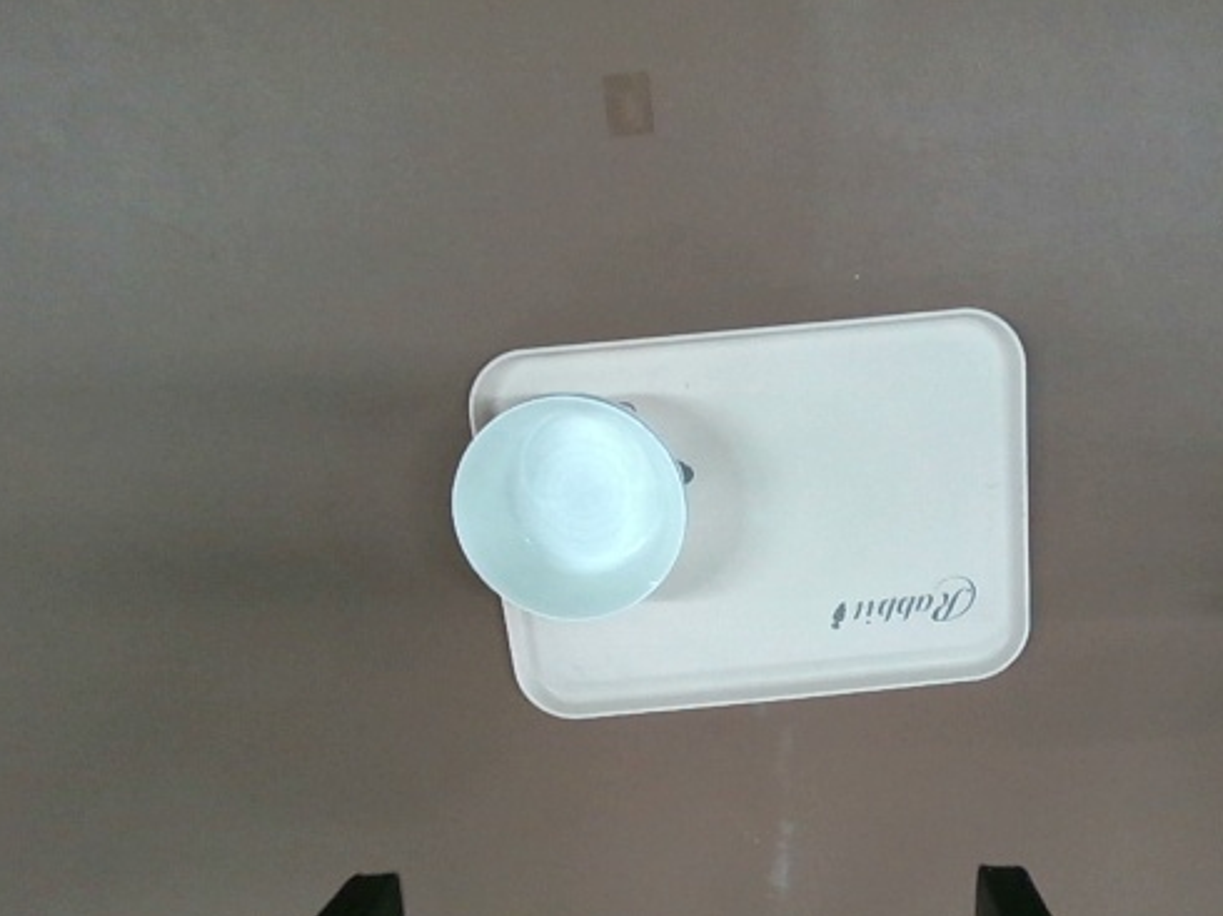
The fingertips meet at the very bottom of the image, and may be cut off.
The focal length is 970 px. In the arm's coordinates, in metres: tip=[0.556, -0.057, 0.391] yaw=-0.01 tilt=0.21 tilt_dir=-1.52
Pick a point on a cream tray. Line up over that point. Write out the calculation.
Cream tray: pixel (874, 462)
Spot straight below the gripper: (727, 426)
Offset right in the image ≈ 0.083 m
Offset up in the image ≈ -0.024 m
Image right, in the arm's axes = (cos(yaw), sin(yaw)) = (cos(-0.01), sin(-0.01)) = (1.000, -0.010)
Image up, in the arm's axes = (-sin(yaw), cos(yaw)) = (0.010, 1.000)
Move = offset right * image right + offset up * image up = 0.083 * (1.000, -0.010) + (-0.024) * (0.010, 1.000) = (0.083, -0.025) m
Goal = tip + move = (0.556, -0.057) + (0.083, -0.025) = (0.639, -0.082) m
Length of the move = sqrt(0.083^2 + (-0.025)^2) = 0.087 m
Lined up already (within 0.02 m)? 0.087 >= 0.02, so no
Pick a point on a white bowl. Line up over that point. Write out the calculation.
White bowl: pixel (572, 502)
Spot straight below the gripper: (727, 426)
Offset right in the image ≈ -0.087 m
Offset up in the image ≈ -0.038 m
Image right, in the arm's axes = (cos(yaw), sin(yaw)) = (cos(-0.01), sin(-0.01)) = (1.000, -0.010)
Image up, in the arm's axes = (-sin(yaw), cos(yaw)) = (0.010, 1.000)
Move = offset right * image right + offset up * image up = -0.087 * (1.000, -0.010) + (-0.038) * (0.010, 1.000) = (-0.087, -0.037) m
Goal = tip + move = (0.556, -0.057) + (-0.087, -0.037) = (0.469, -0.094) m
Length of the move = sqrt((-0.087)^2 + (-0.037)^2) = 0.095 m
Lined up already (within 0.02 m)? 0.095 >= 0.02, so no
